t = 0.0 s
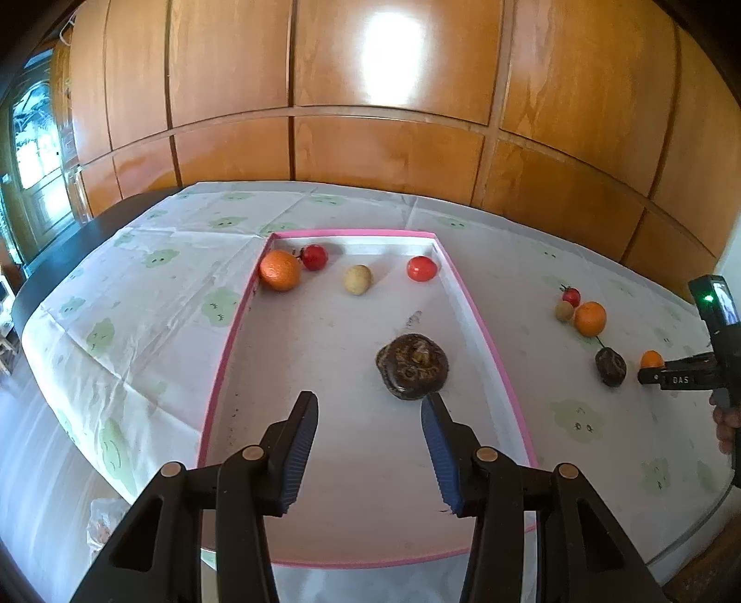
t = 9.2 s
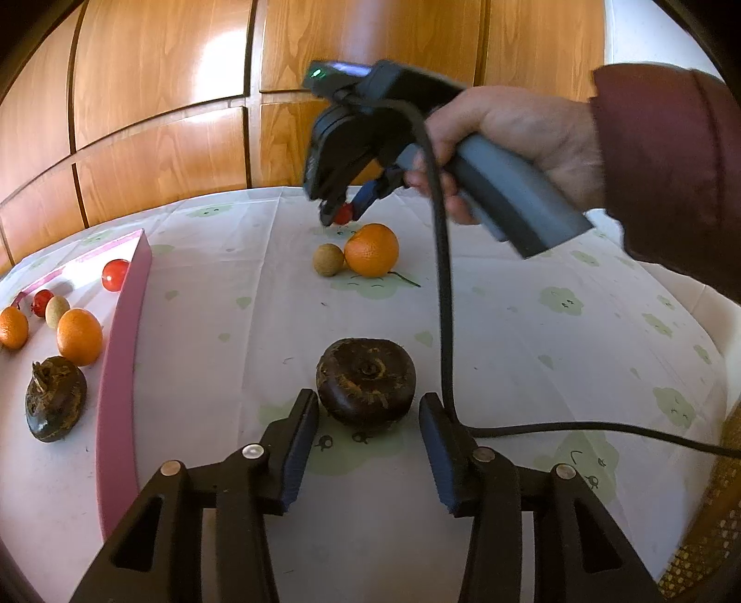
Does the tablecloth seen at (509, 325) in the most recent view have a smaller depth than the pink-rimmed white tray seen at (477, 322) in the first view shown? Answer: Yes
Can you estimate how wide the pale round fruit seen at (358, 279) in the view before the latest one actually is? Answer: 2.6 cm
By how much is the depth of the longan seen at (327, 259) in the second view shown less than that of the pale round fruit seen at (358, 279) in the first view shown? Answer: 5.2 cm
